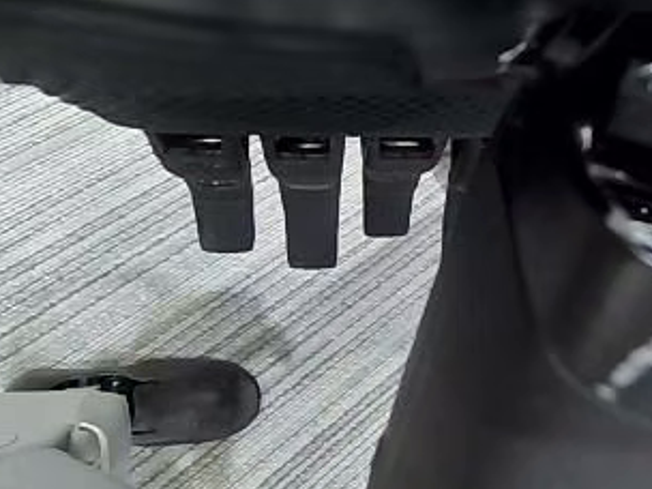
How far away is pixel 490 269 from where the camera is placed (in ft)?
0.201

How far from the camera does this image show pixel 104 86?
0.239 feet

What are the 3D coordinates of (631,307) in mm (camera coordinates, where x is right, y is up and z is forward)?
(25, -5, 52)

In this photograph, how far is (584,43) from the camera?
0.059 metres

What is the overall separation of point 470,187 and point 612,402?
0.084 feet

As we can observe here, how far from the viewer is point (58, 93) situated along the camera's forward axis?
79mm

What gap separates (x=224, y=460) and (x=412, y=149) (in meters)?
0.567

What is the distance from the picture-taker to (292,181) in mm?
138

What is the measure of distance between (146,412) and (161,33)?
478 millimetres

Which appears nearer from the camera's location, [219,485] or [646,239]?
[646,239]

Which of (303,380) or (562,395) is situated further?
(303,380)

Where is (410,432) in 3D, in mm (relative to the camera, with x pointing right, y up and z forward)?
(10, -21, 73)

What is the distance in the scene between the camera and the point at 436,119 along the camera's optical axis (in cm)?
8.2

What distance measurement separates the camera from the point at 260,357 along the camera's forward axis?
0.638 metres

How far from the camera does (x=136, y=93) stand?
0.247ft

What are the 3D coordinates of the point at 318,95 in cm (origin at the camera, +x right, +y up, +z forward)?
(-0.1, 1.7, 7.5)

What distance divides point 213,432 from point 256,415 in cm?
4.5

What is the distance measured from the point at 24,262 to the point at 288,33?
60.5cm

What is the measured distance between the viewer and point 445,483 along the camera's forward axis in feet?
0.220

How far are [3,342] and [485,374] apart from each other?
0.619 m
